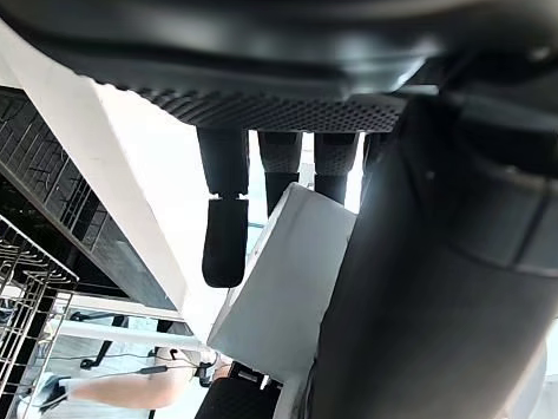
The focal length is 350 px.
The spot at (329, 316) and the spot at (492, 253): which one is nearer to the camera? spot at (492, 253)
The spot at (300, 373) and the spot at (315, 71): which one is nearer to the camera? spot at (315, 71)
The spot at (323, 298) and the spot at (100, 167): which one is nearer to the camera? spot at (323, 298)
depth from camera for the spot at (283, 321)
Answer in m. 0.105
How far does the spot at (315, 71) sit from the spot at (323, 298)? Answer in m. 0.074
